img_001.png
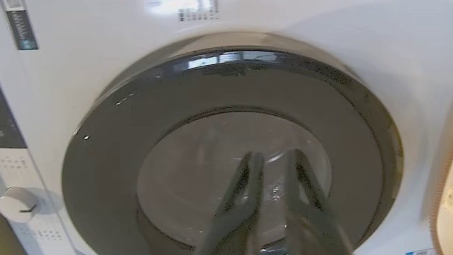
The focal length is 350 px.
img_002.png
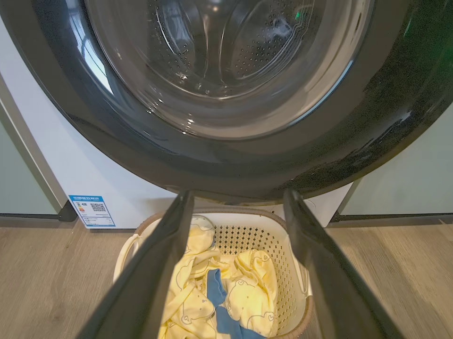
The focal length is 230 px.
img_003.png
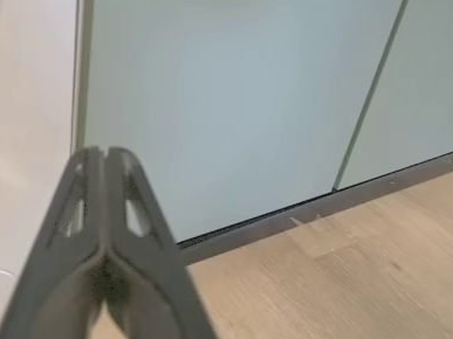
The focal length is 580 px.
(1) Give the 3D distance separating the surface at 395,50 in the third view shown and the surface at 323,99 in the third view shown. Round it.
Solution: around 12 cm
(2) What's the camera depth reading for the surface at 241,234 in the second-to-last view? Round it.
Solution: around 49 cm
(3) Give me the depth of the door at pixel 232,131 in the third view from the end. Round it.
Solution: around 48 cm
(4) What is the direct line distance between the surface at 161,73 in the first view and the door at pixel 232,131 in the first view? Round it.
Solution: around 15 cm
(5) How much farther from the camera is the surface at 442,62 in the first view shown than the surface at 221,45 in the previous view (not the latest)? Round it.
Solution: 13 cm
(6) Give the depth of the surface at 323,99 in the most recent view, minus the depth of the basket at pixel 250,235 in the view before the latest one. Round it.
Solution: 23 cm
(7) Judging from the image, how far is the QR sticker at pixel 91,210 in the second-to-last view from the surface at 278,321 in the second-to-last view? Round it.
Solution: around 43 cm
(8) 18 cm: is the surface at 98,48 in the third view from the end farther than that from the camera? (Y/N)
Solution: Y
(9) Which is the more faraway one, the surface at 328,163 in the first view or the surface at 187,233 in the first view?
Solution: the surface at 187,233 in the first view
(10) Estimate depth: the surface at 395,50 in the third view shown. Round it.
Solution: around 76 cm
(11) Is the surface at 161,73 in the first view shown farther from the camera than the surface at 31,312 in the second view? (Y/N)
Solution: N
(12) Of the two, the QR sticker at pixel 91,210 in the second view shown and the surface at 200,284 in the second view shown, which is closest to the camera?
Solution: the surface at 200,284 in the second view shown
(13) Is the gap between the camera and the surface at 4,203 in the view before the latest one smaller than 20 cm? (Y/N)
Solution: N
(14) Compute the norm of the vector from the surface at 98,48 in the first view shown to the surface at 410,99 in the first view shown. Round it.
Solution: around 41 cm
